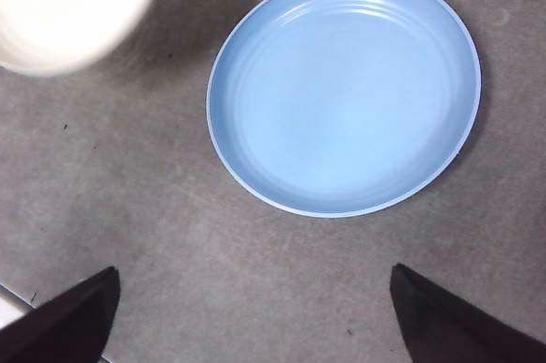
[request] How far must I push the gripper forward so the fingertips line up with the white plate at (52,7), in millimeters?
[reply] 278 millimeters along the approach axis.
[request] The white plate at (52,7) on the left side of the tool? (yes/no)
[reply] yes
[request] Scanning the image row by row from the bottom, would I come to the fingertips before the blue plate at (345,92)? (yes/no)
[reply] Yes.
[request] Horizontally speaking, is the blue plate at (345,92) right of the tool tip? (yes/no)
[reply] yes
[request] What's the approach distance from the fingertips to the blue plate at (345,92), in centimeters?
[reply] Looks like 23.2 centimeters.
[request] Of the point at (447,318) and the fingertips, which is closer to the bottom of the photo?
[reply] The point at (447,318) is nearer the bottom of the photo than the fingertips.
